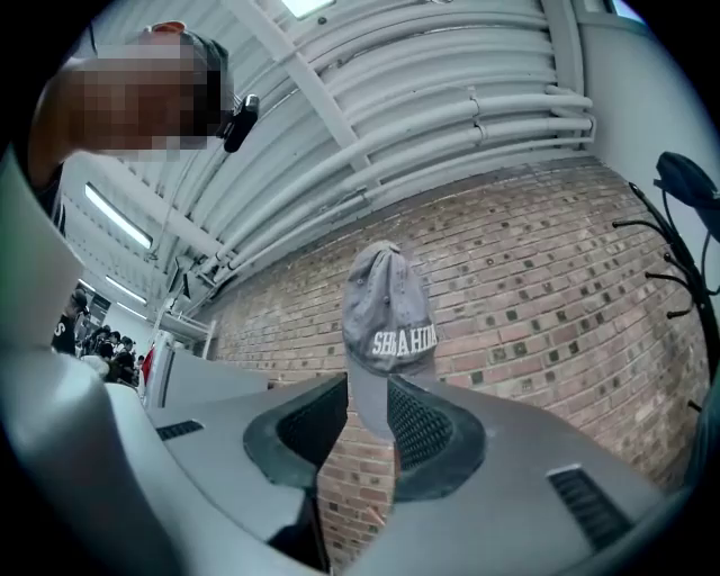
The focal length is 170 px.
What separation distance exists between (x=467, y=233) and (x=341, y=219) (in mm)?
862

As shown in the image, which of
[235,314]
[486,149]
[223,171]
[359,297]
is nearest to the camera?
[359,297]

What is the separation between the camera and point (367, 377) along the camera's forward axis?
200 mm

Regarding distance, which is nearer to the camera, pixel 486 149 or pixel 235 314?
pixel 486 149

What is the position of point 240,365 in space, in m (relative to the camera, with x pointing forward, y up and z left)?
(1.079, -0.599, 0.931)

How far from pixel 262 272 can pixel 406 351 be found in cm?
181.8

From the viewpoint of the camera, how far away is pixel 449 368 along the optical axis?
20.00 inches

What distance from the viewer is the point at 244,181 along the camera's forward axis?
47.71 inches

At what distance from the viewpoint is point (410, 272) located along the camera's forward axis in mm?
215

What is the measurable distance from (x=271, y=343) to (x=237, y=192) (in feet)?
4.709

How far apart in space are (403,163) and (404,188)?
0.673 ft

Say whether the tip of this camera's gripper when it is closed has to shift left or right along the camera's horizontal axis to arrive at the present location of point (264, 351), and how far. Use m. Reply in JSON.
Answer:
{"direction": "left", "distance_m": 0.631}

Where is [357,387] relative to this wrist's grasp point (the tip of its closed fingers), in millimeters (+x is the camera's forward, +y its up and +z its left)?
(101, -81, -2)

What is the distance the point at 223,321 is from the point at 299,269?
128.5 centimetres

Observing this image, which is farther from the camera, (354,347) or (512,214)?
(512,214)

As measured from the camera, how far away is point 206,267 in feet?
5.136

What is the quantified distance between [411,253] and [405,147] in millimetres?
913

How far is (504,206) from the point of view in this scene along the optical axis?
0.678 m

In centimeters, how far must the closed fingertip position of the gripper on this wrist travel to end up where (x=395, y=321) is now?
9.7

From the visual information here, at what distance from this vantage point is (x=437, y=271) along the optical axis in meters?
0.710

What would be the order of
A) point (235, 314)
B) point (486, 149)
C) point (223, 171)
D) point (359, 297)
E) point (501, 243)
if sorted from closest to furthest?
point (359, 297) < point (501, 243) < point (486, 149) < point (223, 171) < point (235, 314)

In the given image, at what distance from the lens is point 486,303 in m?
0.545

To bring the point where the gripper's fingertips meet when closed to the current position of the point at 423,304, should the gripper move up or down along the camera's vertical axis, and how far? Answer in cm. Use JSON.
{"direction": "up", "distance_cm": 3.3}

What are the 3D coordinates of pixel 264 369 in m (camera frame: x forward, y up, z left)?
(0.924, -0.517, 0.604)

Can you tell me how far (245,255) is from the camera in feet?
4.654

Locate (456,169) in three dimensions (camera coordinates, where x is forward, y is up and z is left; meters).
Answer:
(0.896, 0.779, -0.626)

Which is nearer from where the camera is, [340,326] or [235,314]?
[340,326]
